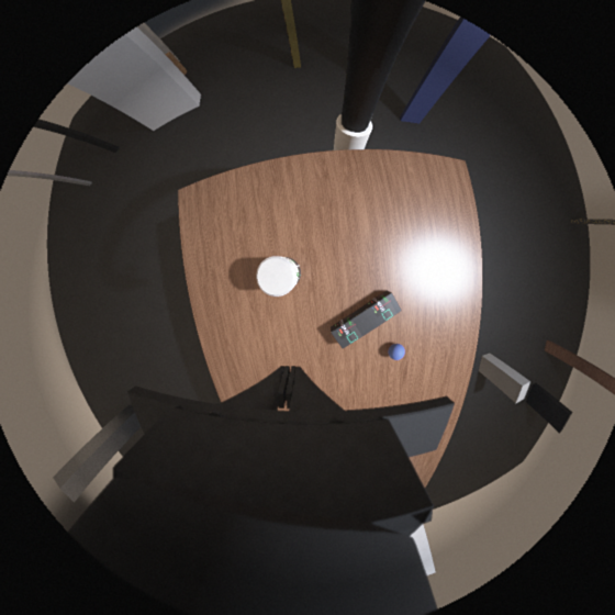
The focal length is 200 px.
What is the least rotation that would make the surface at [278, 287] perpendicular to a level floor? 89 deg
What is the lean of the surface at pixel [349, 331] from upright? 90 deg
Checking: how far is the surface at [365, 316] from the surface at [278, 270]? 215 millimeters
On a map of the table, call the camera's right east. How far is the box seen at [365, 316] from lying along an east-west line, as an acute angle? 35 deg
